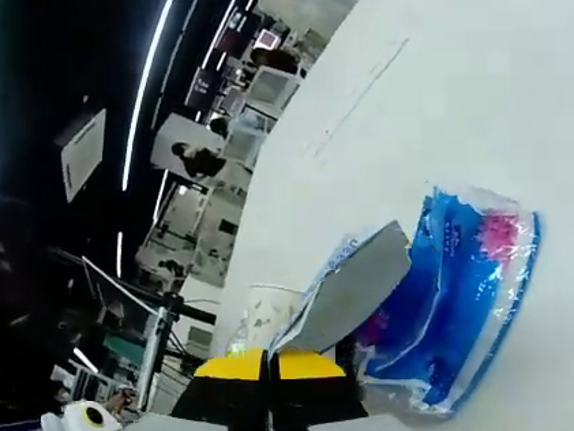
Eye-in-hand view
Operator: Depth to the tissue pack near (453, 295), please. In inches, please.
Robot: That's 6.2 inches.
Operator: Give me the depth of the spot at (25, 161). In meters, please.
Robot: It's roughly 1.926 meters from the lens.
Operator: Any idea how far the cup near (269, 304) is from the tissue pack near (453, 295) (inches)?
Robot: Looks like 8.1 inches.
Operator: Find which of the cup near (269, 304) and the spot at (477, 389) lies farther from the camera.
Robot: The cup near (269, 304) lies farther out.
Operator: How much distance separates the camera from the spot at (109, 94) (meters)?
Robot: 3.024 meters or so.
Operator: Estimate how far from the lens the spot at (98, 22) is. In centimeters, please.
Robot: It's about 198.6 centimeters away.
